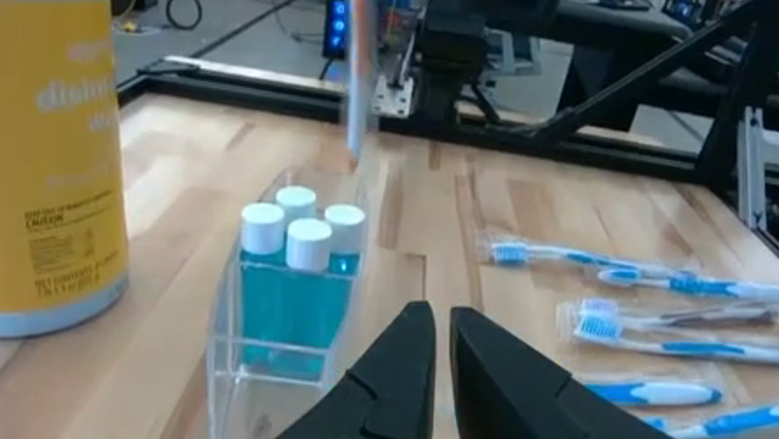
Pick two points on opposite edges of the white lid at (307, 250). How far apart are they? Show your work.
Real size ≈ 2.6 cm
Edges: (306, 269), (310, 218)
Size in the image = √((310 − 306)² + (269 − 218)²) = 51 px
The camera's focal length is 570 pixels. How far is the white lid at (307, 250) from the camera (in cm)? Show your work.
Distance from the camera = focal length × real size / size in the image = 570 × 2.6 / 51 = 29.1 cm
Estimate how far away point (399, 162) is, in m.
0.649
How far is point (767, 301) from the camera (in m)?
0.487
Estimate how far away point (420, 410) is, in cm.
6.7
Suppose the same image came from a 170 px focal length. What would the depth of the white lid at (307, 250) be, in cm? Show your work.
Distance from the camera = focal length × real size / size in the image = 170 × 2.6 / 51 = 8.7 cm
